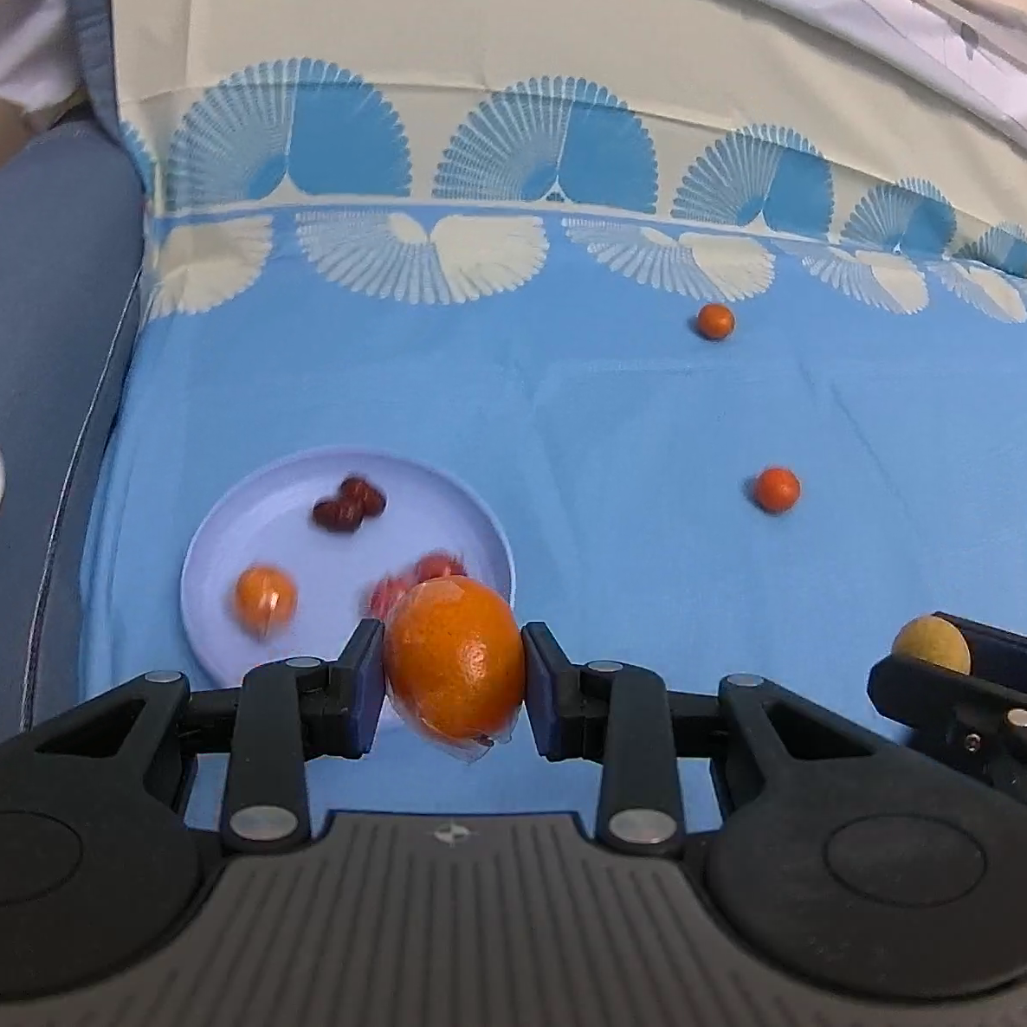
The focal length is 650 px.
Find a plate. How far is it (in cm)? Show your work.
Position in the image: (269, 500)
Opposite edges: (180, 600), (478, 501)
Apparent size = sqrt((478 - 180)^2 + (600 - 501)^2) = 314 px
Real size: about 20.0 cm
Distance = focal length * real size / apparent size = 650 * 20.0 / 314 = 41.4 cm
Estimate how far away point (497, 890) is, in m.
0.049
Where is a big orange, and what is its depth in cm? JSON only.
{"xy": [455, 657], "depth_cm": 13.5}
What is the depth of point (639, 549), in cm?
43.5
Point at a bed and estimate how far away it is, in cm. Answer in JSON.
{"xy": [650, 413], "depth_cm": 52.7}
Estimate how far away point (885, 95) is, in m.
0.649
